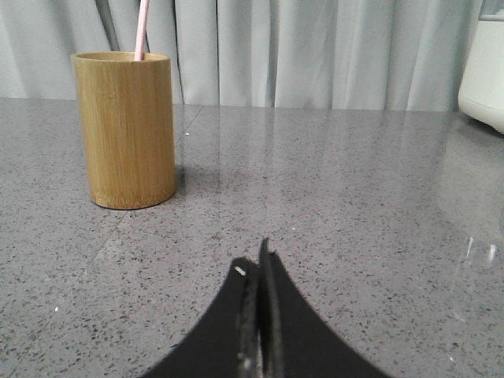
Aligning the fingers with the chopstick at [142, 31], as seen in the wrist camera, takes a vertical move of 7.3 cm up.
For the fingers to line up with the chopstick at [142, 31], the hand should shift 10.4 cm left.
The remaining forward travel before the fingers are even with the chopstick at [142, 31] is 28.6 cm.
